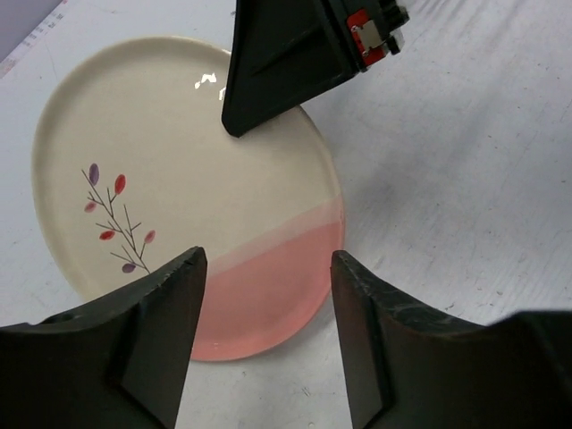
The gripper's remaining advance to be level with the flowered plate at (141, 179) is 81 millimetres.
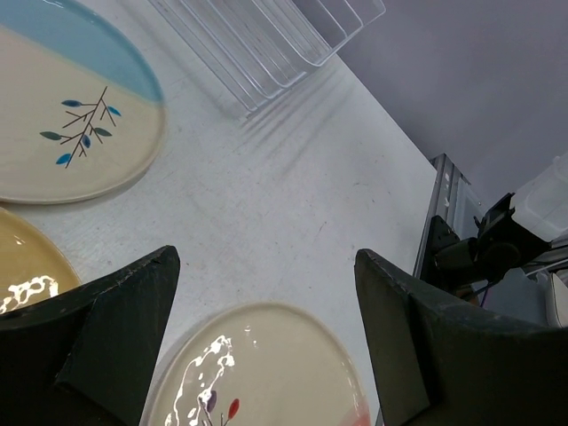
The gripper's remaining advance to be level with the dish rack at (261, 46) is 267 millimetres.
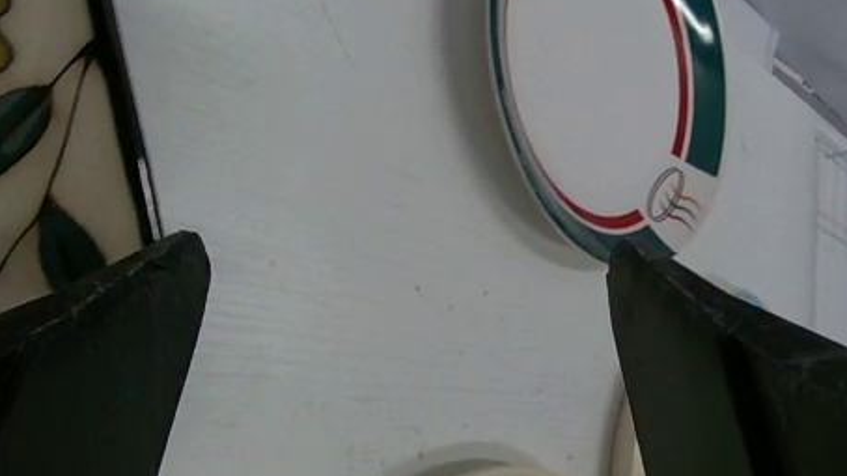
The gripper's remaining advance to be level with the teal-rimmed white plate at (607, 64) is 192 millimetres.
